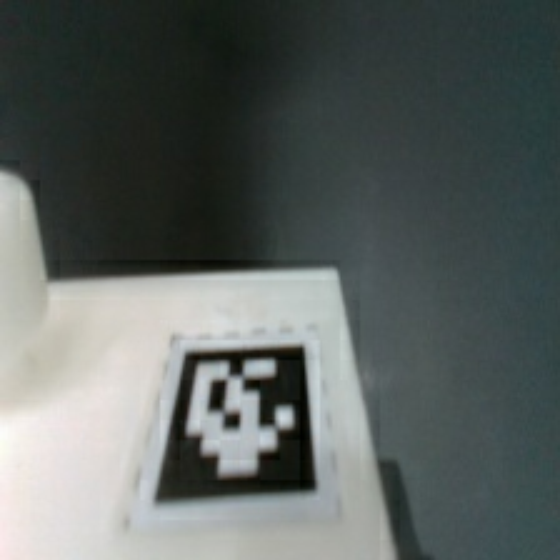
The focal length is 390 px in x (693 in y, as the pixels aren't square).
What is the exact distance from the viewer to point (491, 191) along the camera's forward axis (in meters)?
0.135

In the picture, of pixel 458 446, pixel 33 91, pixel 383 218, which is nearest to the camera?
pixel 33 91

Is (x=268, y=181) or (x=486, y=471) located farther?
(x=486, y=471)

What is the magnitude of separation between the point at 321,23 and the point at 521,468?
0.135 meters

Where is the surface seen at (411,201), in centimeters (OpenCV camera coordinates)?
(4.3, -1.4, 13.2)

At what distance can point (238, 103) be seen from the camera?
0.389ft

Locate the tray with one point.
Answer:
(101, 376)

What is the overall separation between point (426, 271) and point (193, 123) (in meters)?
0.084

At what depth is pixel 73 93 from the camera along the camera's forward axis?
113 millimetres

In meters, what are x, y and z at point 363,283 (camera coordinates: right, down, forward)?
(0.028, 0.002, 0.138)

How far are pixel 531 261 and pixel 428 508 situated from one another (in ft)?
0.226

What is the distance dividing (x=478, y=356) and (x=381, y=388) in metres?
0.038

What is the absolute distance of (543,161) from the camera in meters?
0.134

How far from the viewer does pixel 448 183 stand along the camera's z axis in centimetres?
13.2

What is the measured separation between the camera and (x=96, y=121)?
0.379 feet

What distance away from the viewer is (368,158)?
0.127 meters

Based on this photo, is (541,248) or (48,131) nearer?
(48,131)

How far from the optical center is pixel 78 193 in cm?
12.0
